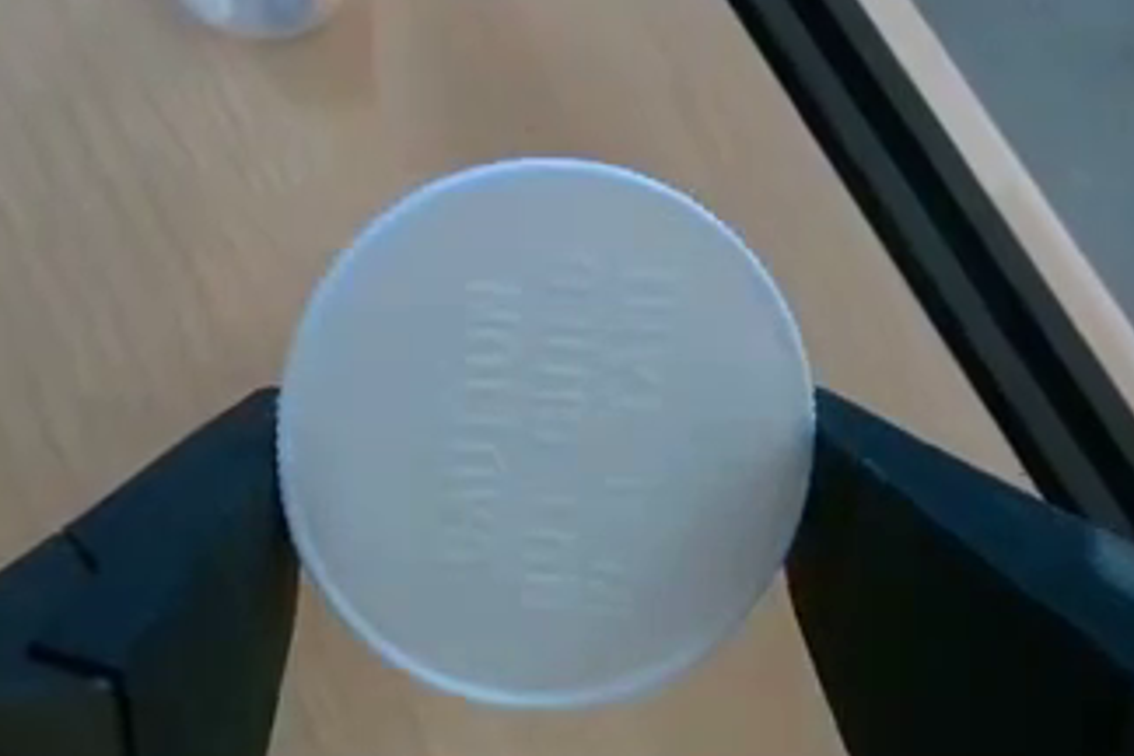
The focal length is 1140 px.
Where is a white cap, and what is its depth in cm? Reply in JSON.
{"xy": [547, 390], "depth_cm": 9.1}
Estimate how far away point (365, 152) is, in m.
0.172
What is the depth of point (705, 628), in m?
0.091
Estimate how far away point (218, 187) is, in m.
0.169
